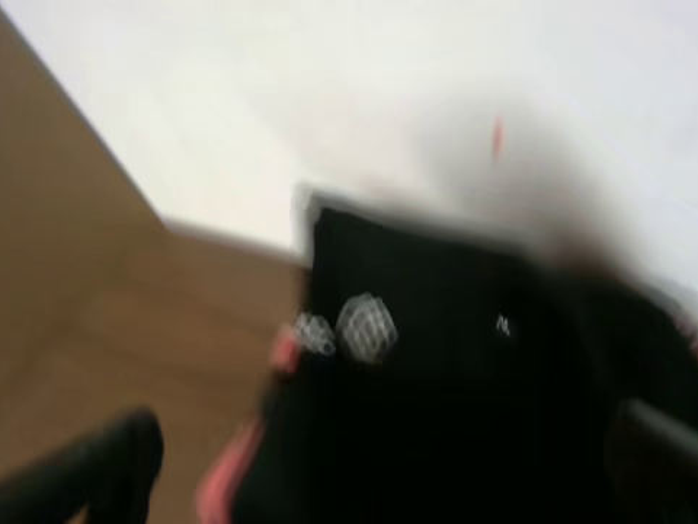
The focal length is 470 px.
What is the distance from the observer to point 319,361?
0.661 ft

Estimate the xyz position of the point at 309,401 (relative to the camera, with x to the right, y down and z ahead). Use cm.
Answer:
(-1.6, 5.7, 19.7)

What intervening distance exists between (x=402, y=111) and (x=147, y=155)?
254 mm

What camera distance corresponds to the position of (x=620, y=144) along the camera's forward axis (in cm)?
21.6

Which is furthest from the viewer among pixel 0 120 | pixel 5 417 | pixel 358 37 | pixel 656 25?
pixel 5 417

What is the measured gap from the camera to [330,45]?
0.828ft

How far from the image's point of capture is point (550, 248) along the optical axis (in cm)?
29.1

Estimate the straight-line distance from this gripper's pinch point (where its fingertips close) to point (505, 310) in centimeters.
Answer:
11.1

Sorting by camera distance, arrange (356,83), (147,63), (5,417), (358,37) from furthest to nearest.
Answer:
(5,417) > (147,63) > (356,83) > (358,37)

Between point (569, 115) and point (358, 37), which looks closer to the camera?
point (569, 115)

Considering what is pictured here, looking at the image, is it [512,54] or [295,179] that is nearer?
[512,54]

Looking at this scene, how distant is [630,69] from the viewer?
190 mm

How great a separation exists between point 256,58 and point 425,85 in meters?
0.105

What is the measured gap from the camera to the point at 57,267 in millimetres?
439

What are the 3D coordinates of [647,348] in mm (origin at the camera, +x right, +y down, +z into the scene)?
(125, 36, 186)

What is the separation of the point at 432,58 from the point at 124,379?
36.0 cm

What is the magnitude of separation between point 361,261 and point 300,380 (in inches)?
2.26

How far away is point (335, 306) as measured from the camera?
206 mm

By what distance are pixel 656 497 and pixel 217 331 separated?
0.390 m

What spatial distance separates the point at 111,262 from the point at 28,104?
0.163 metres

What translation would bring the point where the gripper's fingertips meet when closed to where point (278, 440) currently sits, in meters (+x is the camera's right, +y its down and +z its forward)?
(-0.036, 0.040, 0.102)

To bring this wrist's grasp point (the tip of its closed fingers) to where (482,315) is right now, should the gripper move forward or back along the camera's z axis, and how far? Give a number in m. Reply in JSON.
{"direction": "forward", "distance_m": 0.095}

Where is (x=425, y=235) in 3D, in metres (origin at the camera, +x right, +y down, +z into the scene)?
(0.034, -0.012, 0.204)

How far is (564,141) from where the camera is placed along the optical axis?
23.0cm

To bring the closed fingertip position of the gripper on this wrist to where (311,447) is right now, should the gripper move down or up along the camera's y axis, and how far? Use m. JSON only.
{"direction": "down", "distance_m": 0.039}

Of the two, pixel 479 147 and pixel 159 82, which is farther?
pixel 159 82

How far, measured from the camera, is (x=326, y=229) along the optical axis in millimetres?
215
